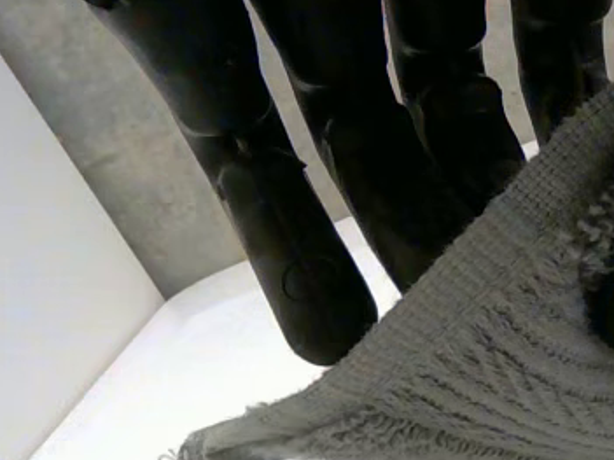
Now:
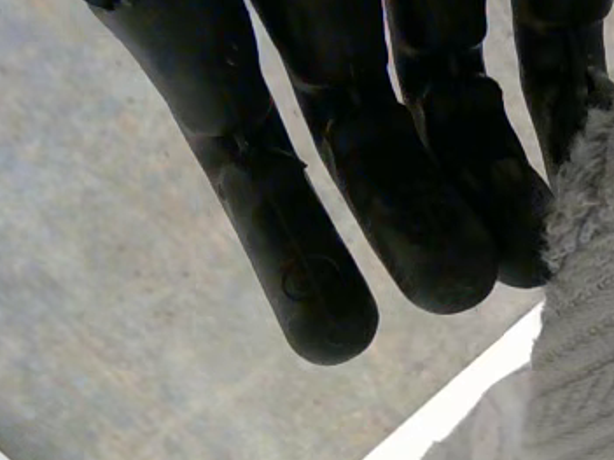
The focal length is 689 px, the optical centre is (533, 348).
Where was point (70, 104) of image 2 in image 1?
out of view
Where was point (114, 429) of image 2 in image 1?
[133, 118]
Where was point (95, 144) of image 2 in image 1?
out of view
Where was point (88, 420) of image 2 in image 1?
[112, 102]
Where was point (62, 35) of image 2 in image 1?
out of view
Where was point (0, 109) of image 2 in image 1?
out of view
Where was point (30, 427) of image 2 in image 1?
[61, 89]
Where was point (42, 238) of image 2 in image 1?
out of view
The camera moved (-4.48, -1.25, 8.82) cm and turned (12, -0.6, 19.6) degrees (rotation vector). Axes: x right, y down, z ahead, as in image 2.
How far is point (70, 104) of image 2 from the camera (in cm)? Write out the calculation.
Match in image 1: out of view, so can't triangulate
Depth by eye ≈ 53.1 cm
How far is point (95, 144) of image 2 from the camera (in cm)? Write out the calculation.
Match in image 1: out of view, so can't triangulate
Depth by eye ≈ 53.9 cm
